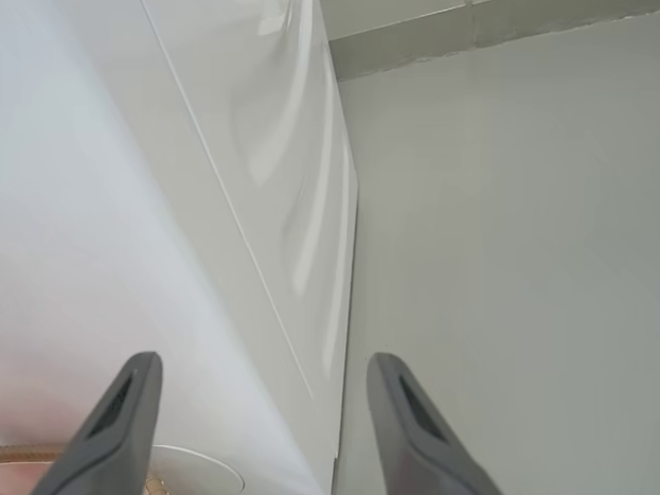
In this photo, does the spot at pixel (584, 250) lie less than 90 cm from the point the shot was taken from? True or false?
True.
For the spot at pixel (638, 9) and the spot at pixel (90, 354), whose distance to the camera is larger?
The spot at pixel (638, 9).
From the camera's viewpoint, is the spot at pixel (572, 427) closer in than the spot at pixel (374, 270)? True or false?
True.
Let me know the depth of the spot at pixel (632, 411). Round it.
40 cm.
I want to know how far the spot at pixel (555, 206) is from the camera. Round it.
58 cm.
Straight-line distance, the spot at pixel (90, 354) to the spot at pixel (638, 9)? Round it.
89 cm.
